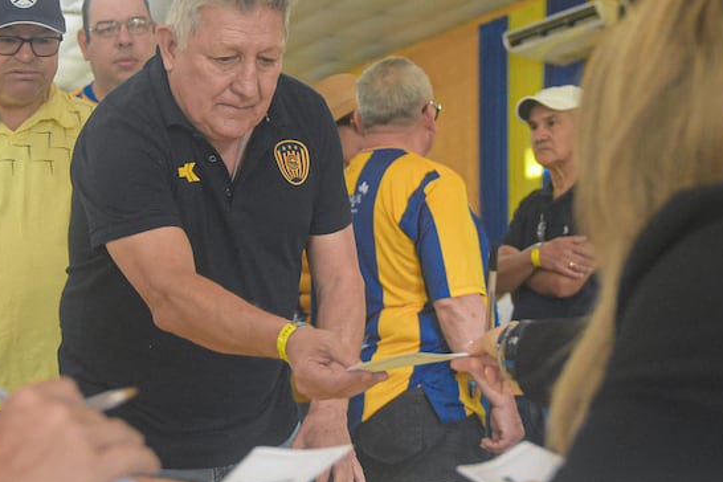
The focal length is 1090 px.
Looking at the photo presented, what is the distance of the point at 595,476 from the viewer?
2.71ft

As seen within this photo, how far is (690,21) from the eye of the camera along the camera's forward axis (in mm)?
975

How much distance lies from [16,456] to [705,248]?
572 millimetres

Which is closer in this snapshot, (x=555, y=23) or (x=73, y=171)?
(x=73, y=171)

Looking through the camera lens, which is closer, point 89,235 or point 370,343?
point 89,235

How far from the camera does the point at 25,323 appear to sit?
259cm

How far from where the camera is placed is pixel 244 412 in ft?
7.14

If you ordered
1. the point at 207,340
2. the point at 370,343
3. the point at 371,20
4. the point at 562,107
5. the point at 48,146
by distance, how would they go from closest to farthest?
the point at 207,340, the point at 48,146, the point at 370,343, the point at 562,107, the point at 371,20

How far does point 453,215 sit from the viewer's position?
3.11 m

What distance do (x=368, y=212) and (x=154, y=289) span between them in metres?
1.30

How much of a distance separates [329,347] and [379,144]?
1676mm

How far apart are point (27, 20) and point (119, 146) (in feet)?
2.71

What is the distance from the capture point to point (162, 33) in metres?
2.14

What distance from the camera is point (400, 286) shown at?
3.15m

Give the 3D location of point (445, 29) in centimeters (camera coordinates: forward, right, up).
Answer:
(1032, 80, 202)

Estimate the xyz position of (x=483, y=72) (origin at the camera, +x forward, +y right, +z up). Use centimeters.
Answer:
(975, 110, 152)

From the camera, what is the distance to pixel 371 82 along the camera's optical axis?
3.39 meters

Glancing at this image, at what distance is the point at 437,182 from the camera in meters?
3.13

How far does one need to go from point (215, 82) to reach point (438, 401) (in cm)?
129

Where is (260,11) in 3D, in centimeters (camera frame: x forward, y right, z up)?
(205, -19, 43)

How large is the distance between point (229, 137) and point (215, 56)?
0.53 feet

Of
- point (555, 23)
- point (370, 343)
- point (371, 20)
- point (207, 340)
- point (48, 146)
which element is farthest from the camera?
point (371, 20)

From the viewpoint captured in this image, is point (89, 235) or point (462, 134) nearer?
point (89, 235)
